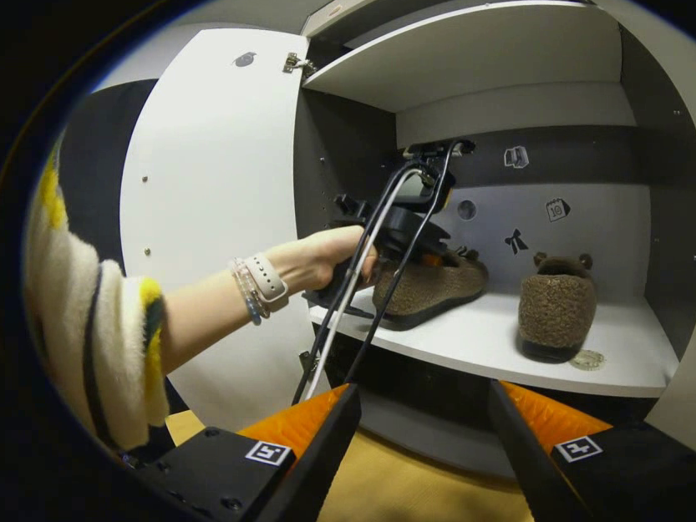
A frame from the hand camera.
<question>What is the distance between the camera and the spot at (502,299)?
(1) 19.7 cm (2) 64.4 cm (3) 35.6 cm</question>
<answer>(3) 35.6 cm</answer>
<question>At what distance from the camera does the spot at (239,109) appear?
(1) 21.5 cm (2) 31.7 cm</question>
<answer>(2) 31.7 cm</answer>
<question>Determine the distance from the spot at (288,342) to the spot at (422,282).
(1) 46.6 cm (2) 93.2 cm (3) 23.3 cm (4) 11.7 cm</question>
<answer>(3) 23.3 cm</answer>
